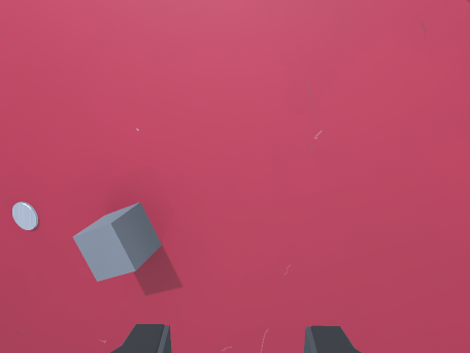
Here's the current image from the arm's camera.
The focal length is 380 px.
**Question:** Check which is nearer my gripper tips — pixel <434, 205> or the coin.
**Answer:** pixel <434, 205>

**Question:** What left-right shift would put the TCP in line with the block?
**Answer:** left by 2.3 in

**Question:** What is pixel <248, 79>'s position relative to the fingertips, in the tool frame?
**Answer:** right by 0.2 in, up by 3.0 in, forward by 2.7 in

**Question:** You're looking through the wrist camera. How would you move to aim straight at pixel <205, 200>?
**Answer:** left by 0.6 in, up by 0.7 in

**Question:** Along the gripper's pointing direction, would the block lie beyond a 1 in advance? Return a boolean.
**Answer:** true

